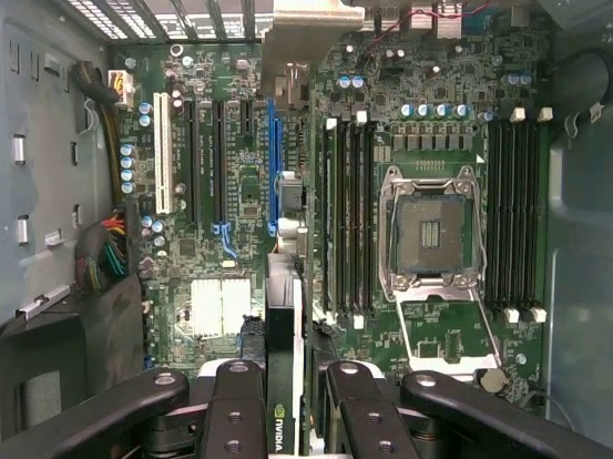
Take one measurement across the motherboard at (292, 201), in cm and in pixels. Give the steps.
Actual size ~ 31.3 cm
Endpoints: (125, 197), (544, 207)
Size in the image = sqrt((544 - 125)**2 + (207 - 197)**2) = 419 px
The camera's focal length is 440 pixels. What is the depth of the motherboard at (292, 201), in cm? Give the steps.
Distance from the camera = focal length * actual size / size in the image = 440 * 31.3 / 419 = 32.9 cm
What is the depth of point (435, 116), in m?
0.322
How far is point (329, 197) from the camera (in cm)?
32.3
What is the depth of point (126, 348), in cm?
27.7
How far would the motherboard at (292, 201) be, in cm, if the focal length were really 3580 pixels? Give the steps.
Distance from the camera = focal length * actual size / size in the image = 3580 * 31.3 / 419 = 267.4 cm
